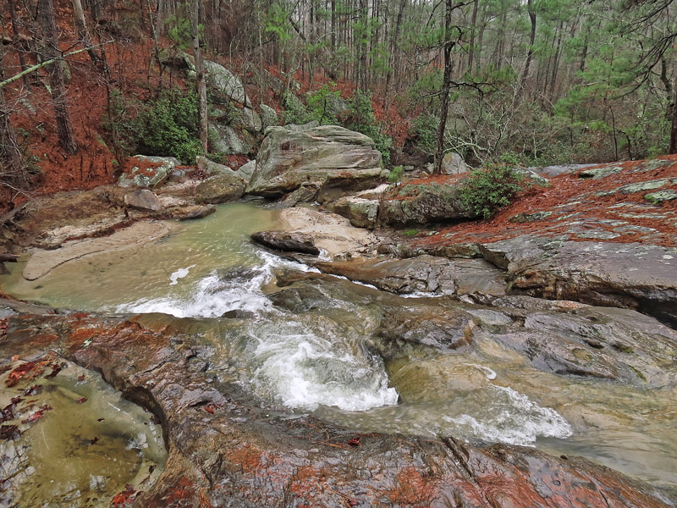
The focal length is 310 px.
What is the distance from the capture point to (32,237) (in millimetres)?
7762

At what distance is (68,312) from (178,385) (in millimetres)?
3345

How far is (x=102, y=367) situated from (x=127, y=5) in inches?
937

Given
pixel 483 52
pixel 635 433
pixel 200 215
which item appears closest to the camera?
pixel 635 433

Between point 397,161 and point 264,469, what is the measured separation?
21187 mm

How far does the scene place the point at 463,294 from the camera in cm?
522

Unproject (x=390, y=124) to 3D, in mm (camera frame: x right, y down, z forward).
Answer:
(3652, -9116, 22000)

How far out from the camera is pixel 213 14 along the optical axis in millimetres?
21578

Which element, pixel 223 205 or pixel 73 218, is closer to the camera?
pixel 73 218

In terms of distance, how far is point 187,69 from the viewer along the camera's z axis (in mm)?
17266

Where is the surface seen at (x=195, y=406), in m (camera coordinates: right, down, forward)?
(-1.25, 1.34, 2.74)

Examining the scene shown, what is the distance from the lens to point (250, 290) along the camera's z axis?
20.6 ft

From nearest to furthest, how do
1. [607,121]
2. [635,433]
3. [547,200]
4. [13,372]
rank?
[635,433]
[13,372]
[547,200]
[607,121]

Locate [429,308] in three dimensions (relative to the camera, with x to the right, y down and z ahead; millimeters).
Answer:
(1324, 794, 4562)

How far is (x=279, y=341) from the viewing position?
4117 millimetres

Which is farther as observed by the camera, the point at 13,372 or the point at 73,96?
the point at 73,96

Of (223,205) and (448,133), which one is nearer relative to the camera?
(223,205)

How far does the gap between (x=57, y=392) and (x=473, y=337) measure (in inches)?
166

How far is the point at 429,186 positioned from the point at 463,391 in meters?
6.68

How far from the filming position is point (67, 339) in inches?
144

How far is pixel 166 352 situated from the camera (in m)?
3.56

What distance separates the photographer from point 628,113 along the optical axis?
1570cm

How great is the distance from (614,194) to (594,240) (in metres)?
2.46
